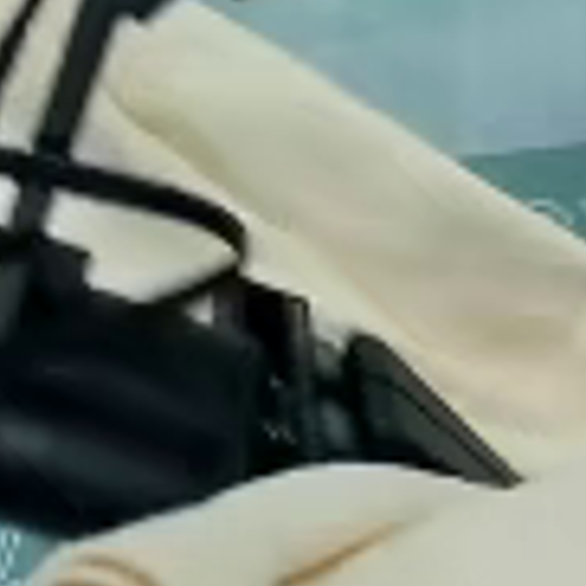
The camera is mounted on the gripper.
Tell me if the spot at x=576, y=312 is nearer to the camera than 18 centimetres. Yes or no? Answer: No
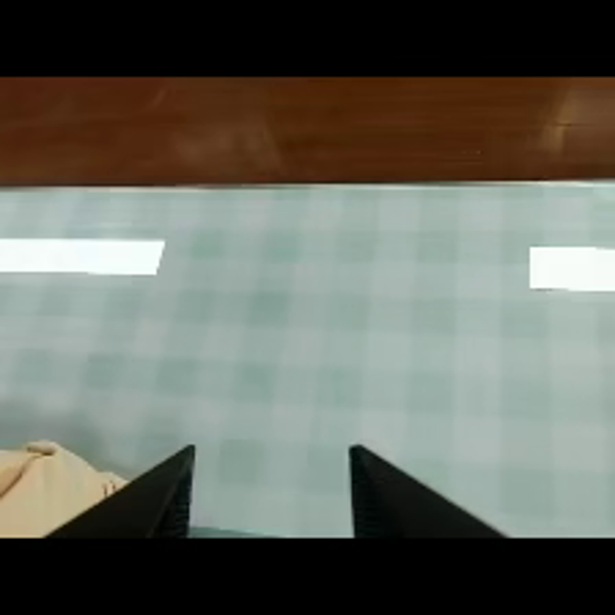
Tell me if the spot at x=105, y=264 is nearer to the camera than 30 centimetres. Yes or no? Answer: No
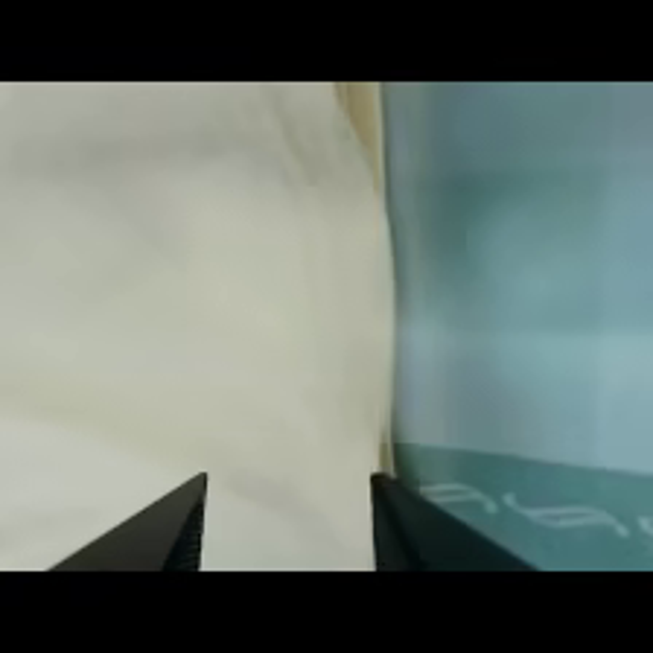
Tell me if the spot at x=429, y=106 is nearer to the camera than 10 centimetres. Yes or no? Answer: No
